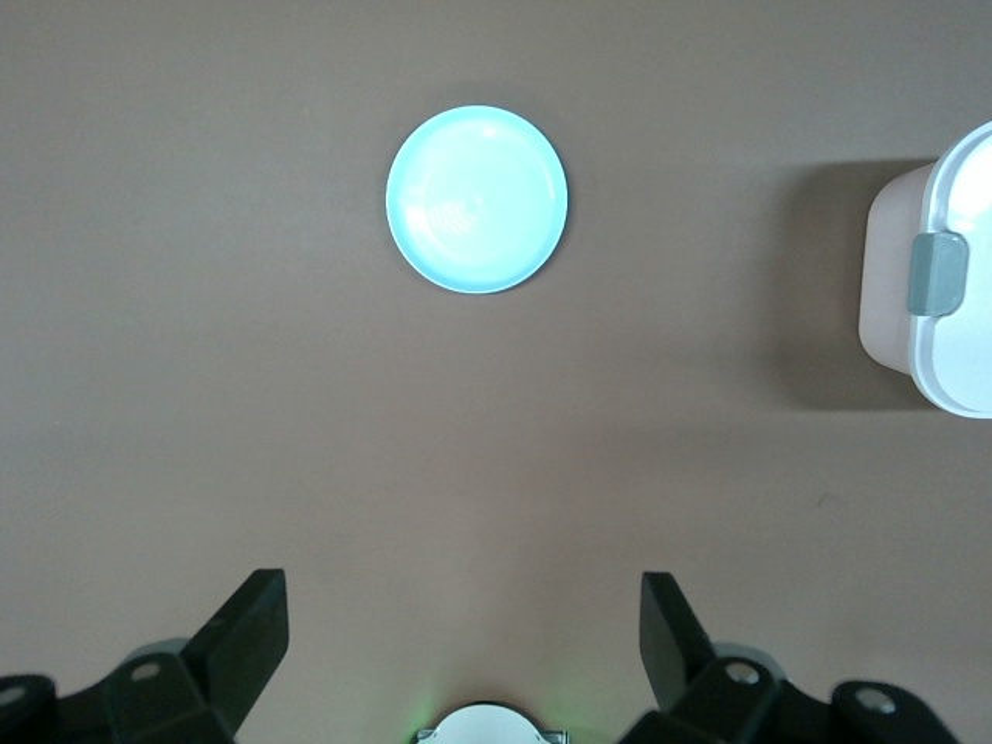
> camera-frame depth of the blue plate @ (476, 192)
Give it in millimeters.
622 mm
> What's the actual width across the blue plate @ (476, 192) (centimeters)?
18 cm
